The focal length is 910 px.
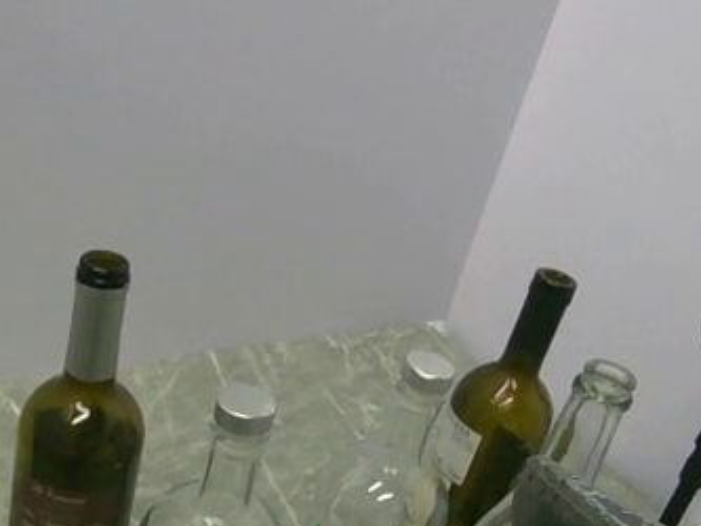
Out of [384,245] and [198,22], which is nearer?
[198,22]

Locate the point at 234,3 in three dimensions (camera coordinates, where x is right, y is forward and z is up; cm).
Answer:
(-10.3, 81.5, 22.5)

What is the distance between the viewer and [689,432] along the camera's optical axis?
3.142 feet

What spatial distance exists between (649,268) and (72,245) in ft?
1.95

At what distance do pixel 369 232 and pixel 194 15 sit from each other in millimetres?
348

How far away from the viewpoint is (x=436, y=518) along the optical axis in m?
0.61

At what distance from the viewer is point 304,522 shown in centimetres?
77.4

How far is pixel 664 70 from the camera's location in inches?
38.21

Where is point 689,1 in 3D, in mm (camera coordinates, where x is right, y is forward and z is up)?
(331, 948, 255)

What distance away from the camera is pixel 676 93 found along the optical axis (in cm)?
96.1

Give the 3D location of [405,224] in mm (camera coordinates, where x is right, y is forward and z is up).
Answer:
(62, 1085, 43)

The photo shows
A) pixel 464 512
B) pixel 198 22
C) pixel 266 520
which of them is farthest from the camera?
pixel 198 22

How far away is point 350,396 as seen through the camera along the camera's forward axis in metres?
0.98

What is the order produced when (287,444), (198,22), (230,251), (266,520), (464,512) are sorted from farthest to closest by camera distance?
(230,251)
(287,444)
(198,22)
(464,512)
(266,520)

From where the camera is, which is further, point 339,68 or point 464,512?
point 339,68

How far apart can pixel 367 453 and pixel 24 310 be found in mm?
388

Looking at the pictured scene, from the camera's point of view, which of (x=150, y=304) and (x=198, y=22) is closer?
(x=198, y=22)

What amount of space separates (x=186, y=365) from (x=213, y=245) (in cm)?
13.4

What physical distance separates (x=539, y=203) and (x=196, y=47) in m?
0.47

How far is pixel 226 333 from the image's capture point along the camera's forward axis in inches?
38.99

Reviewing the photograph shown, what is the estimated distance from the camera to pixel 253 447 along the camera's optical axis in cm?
49.0

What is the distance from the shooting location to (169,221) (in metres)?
0.88

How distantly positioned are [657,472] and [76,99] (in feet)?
2.31
